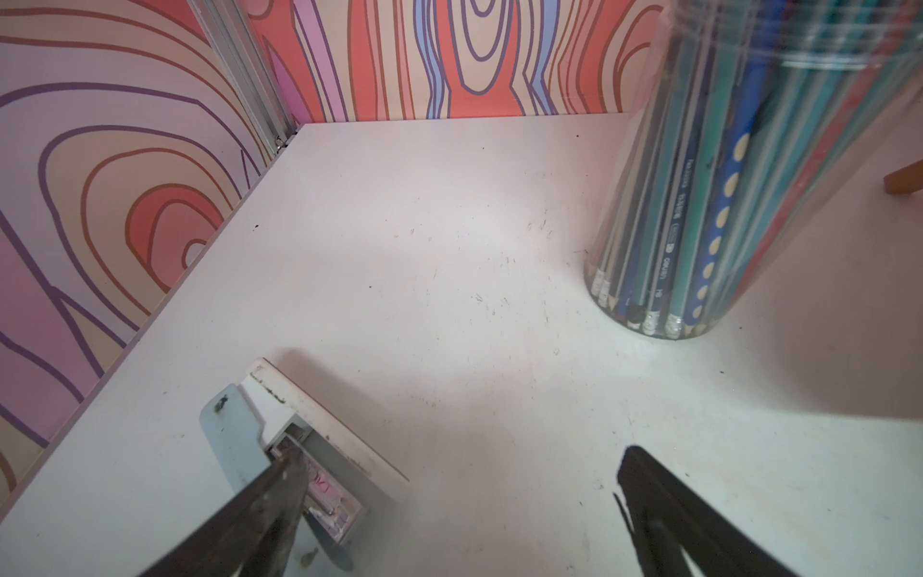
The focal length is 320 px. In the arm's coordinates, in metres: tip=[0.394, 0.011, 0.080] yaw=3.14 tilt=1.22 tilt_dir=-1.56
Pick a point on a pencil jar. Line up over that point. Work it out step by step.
Pencil jar: at (780, 87)
Where the gripper would land: (469, 512)
Gap right in the image ~ 0.101 m
Gap up in the image ~ 0.079 m
Image right, in the arm's axes = (cos(yaw), sin(yaw)) = (cos(3.14), sin(3.14)) = (-1.000, 0.002)
Image up, in the arm's axes = (-sin(yaw), cos(yaw)) = (-0.002, -1.000)
Move = gap right * image right + gap up * image up = 0.101 * (-1.000, 0.002) + 0.079 * (-0.002, -1.000) = (-0.101, -0.079) m
Goal = tip + move = (0.394, 0.011) + (-0.101, -0.079) = (0.293, -0.068) m
Length of the move = sqrt((-0.101)**2 + (-0.079)**2) = 0.128 m
Lined up to begin with (within 0.02 m)? 0.128 >= 0.02, so no
